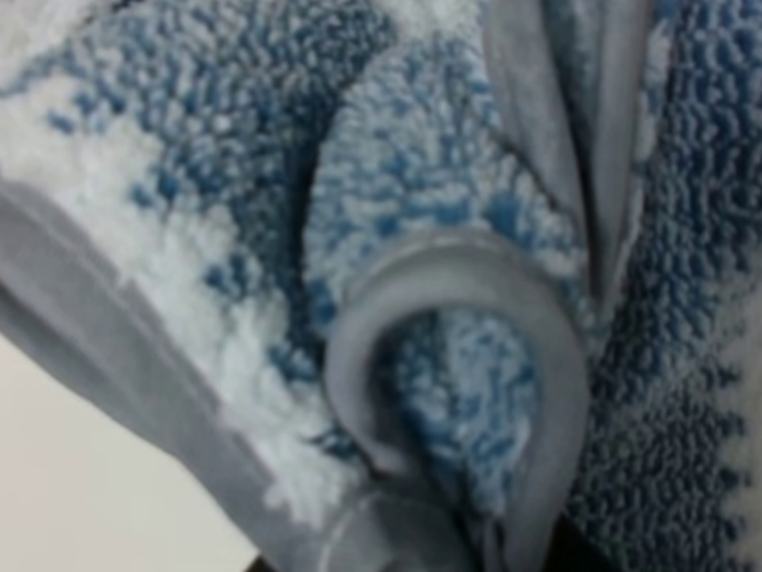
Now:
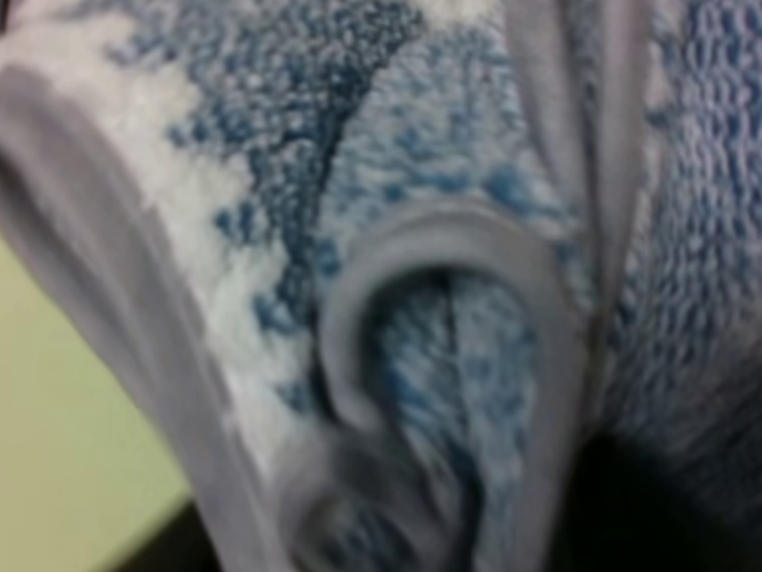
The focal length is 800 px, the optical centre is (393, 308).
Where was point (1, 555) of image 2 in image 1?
out of view
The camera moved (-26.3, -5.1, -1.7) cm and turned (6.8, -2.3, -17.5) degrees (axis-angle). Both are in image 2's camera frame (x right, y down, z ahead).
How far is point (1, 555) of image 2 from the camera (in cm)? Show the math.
Same point in image 1: out of view, so can't triangulate
Estimated depth ≈ 20.0 cm
